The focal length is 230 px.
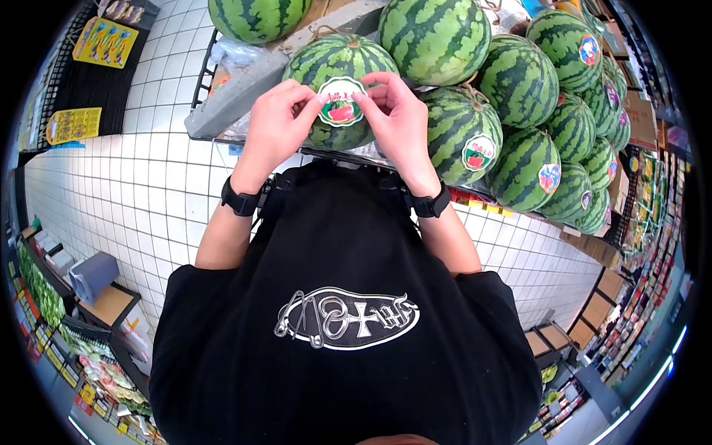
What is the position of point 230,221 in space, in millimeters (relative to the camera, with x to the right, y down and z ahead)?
(-160, -3, 269)

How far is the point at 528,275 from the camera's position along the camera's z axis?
6.238 ft

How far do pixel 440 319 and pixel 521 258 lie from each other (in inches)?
89.81

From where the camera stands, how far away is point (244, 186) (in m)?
0.249

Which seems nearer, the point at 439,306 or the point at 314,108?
the point at 439,306

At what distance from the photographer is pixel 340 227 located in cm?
30.9

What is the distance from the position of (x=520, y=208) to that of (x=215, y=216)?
60.3 cm

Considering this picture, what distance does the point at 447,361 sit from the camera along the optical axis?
158 millimetres

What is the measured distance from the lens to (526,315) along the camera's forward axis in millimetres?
2123

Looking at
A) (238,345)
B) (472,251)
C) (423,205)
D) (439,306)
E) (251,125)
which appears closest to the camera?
(238,345)

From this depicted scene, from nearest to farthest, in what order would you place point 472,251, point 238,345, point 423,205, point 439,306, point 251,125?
point 238,345
point 439,306
point 251,125
point 423,205
point 472,251

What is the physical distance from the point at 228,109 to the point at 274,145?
237 millimetres

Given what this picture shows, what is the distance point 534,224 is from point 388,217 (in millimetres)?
2179

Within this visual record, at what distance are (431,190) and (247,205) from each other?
0.762 feet

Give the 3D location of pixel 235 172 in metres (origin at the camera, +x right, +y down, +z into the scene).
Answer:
(-0.144, -0.063, 0.250)

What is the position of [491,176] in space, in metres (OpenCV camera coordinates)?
(0.325, -0.111, 0.451)

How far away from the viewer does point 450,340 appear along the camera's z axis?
0.576ft

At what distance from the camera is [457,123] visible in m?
0.305

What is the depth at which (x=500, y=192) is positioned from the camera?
43.8 cm

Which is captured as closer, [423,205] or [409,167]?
[409,167]

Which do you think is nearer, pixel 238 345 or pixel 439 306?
pixel 238 345

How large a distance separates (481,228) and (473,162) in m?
1.541

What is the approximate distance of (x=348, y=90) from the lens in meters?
0.255
